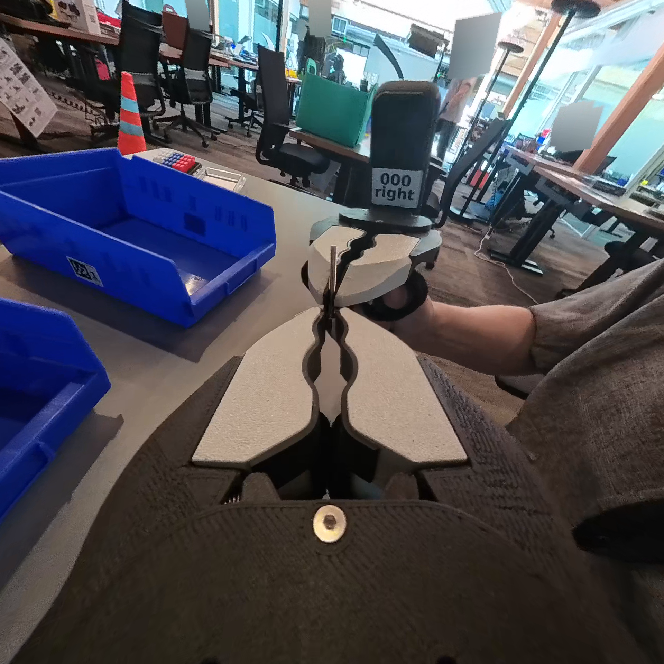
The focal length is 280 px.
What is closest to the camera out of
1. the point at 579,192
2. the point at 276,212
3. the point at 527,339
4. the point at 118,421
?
the point at 118,421

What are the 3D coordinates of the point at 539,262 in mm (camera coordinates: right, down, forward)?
(2354, -787, 3163)

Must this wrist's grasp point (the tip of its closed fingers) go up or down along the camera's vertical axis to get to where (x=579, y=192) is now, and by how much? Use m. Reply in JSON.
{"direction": "up", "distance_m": 0.869}

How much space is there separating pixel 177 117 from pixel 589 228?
584.6 centimetres

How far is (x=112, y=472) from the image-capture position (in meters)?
0.222

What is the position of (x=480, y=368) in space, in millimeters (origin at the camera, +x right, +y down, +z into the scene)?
(190, 47, 355)

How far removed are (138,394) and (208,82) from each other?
13.947ft

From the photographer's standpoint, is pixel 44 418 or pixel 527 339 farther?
pixel 527 339

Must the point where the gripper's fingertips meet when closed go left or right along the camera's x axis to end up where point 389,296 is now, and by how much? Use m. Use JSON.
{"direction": "right", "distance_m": 0.040}

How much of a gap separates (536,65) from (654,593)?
6.999 m

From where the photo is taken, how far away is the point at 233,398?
3.14 inches

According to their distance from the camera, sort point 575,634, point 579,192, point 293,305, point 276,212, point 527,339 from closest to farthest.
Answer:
point 575,634 < point 527,339 < point 293,305 < point 276,212 < point 579,192

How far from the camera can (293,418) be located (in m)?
0.073

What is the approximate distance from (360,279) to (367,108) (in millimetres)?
1921

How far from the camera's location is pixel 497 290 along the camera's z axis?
238.8 centimetres

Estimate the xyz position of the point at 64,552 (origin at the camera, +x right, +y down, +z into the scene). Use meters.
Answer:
(-0.177, 0.146, 0.184)

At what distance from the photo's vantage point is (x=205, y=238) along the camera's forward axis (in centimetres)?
47.9

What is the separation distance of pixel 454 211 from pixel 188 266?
3919 mm

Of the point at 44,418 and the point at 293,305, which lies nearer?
the point at 44,418

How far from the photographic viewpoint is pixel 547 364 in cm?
32.1

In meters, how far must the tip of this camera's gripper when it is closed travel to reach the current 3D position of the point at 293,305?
0.293

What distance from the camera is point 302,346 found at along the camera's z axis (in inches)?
3.94

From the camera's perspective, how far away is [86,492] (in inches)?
8.23

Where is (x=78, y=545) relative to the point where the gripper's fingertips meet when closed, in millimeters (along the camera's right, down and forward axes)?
(-171, 154, 45)

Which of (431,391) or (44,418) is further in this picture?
(44,418)

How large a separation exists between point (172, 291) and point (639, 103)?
4.696 m

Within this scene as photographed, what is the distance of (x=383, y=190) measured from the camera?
0.747ft
